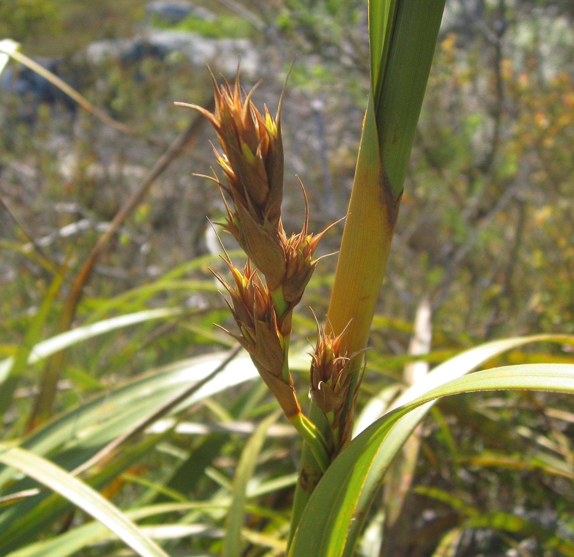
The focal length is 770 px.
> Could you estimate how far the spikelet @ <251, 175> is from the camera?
19.3 cm
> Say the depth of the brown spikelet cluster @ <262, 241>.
20.0 cm
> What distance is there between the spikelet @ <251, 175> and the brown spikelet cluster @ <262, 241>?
1.8 cm
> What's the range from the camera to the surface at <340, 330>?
22.9 cm
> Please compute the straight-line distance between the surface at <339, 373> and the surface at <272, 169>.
6.1 cm
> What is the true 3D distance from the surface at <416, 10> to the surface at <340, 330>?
9.2 cm
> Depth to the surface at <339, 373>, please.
21.7 cm
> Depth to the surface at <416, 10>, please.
20.5 cm
